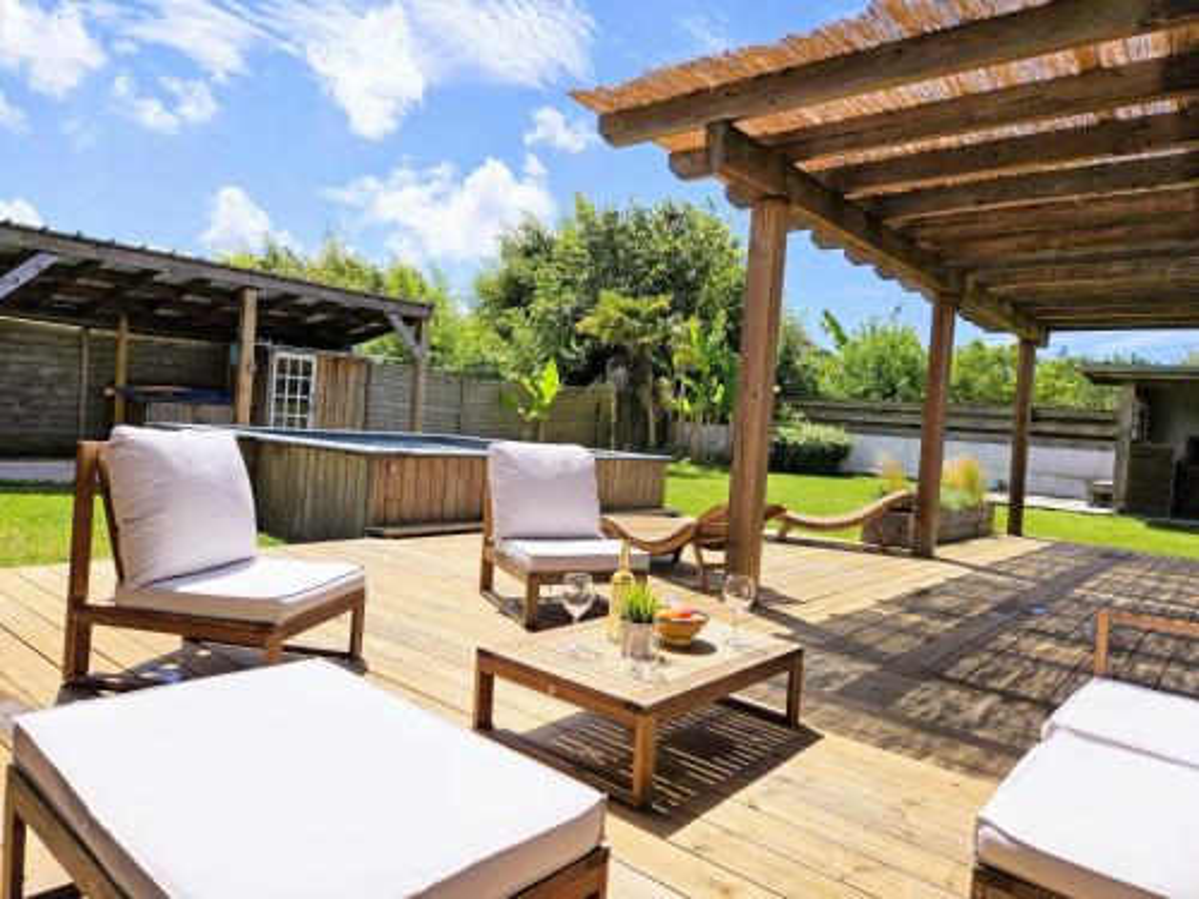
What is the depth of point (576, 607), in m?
3.207
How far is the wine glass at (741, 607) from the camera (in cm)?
312.5
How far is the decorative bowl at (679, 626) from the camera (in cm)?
303.9
